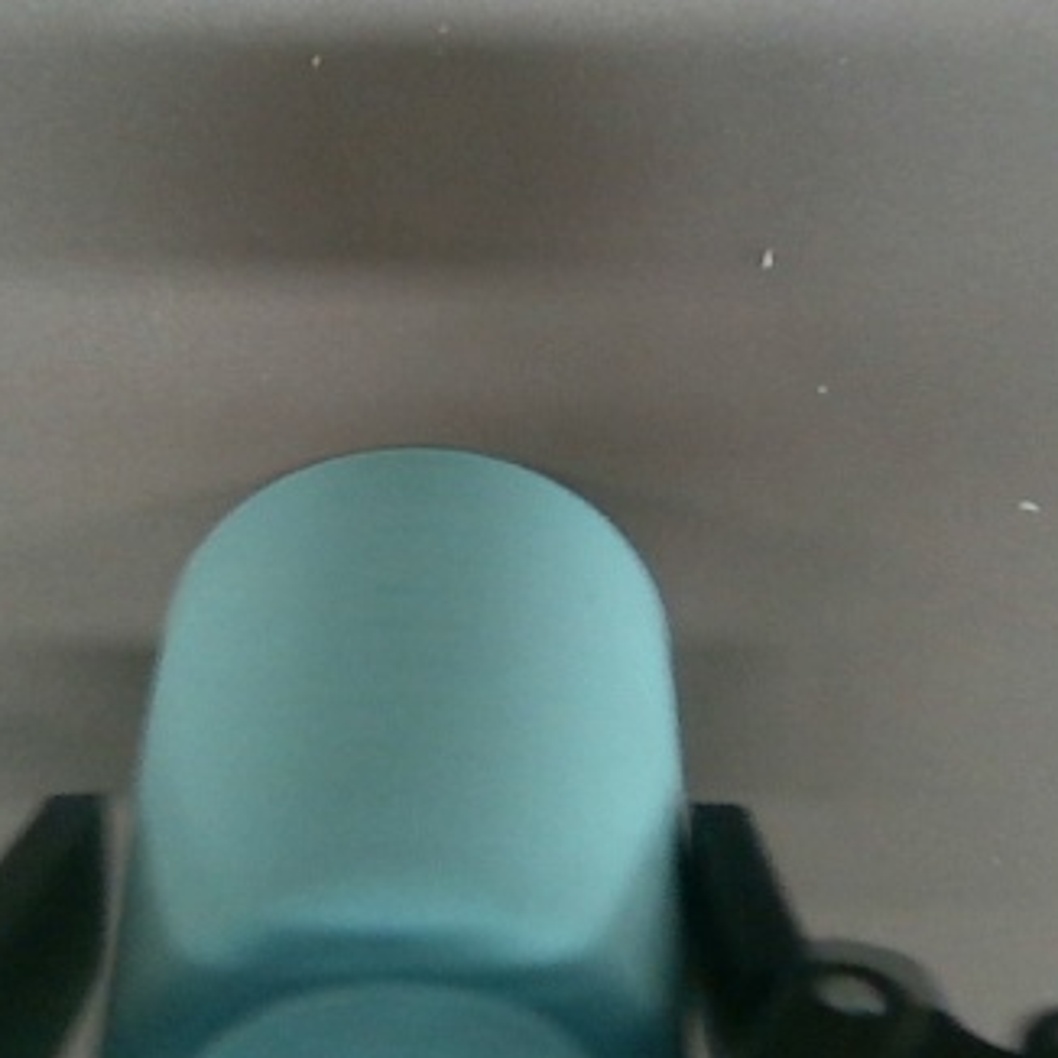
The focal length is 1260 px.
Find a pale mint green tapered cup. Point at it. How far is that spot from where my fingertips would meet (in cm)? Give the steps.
Where the fingertips would meet: at (405, 855), depth: about 16.4 cm
Pale mint green tapered cup: at (397, 959), depth: about 10.8 cm
Ahead = object depth - fingertip depth = 10.8 - 16.4 = -5.6 cm
Right of the fingertips: about 0.3 cm
Down from the fingertips: about -1.1 cm
Total distance = sqrt(ahead^2 + right^2 + down^2) = sqrt((-5.6)^2 + 0.3^2 + (-1.1)^2) = 5.7 cm
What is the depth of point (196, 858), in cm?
11.9
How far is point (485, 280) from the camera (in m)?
0.169
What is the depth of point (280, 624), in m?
0.146
